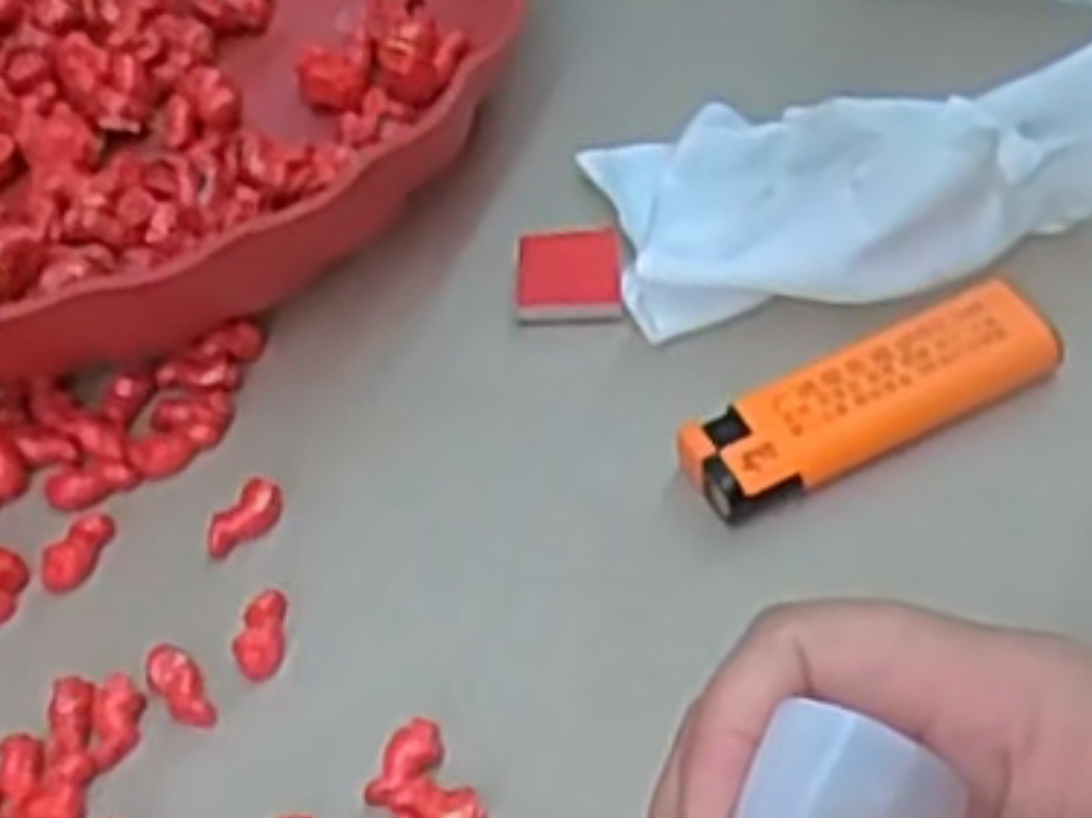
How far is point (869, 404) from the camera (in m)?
0.380
